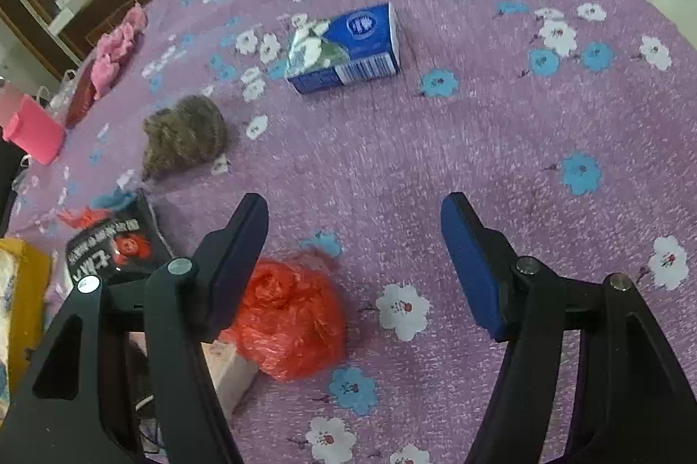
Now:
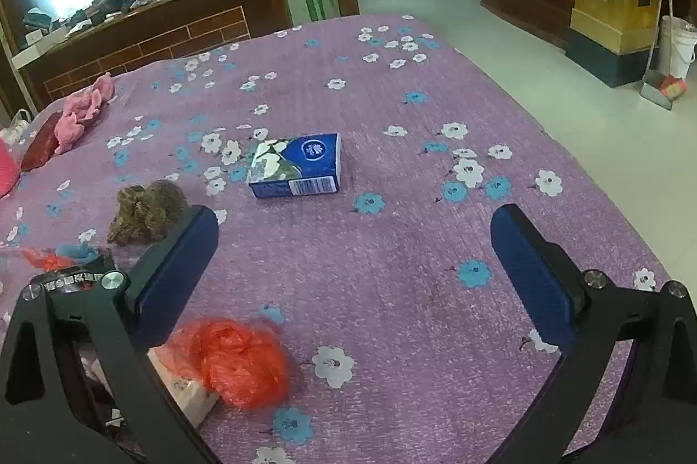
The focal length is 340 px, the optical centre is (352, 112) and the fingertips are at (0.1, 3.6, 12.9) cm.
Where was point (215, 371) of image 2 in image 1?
[249, 335]
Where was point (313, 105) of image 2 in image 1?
out of view
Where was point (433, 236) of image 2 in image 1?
[524, 121]
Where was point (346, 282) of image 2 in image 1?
[416, 192]
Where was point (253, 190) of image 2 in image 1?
[295, 85]
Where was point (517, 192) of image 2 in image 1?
[621, 63]
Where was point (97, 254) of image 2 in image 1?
[133, 197]
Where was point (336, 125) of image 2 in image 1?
out of view
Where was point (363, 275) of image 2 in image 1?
[437, 181]
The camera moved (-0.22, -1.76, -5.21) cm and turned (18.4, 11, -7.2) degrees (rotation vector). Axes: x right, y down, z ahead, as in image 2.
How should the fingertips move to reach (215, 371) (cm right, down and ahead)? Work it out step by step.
Same point in image 1: (249, 335)
Lens distortion: too large to triangulate
Depth ~ 11.6 cm
Right of the camera ~ -6.5 cm
Down from the camera ~ 12.2 cm
Offset = (right, down, depth) - fingertips = (-6.5, 12.2, 11.6) - (0.1, 3.6, 12.9) = (-6.6, 8.6, -1.3) cm
Would closing now pinch that exact spot? no
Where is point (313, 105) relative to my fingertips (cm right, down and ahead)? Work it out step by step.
Same point in image 1: out of view, so can't triangulate
Depth ~ 37.1 cm
Right of the camera = (x - centre x) * depth / focal length = (313 - 352) * 37.1 / 340 = -4.3 cm
Down from the camera = (y - centre y) * depth / focal length = (105 - 112) * 37.1 / 340 = -0.8 cm
Offset = (right, down, depth) - fingertips = (-4.3, -0.8, 37.1) - (0.1, 3.6, 12.9) = (-4.4, -4.4, 24.2) cm
Would closing now pinch that exact spot? no
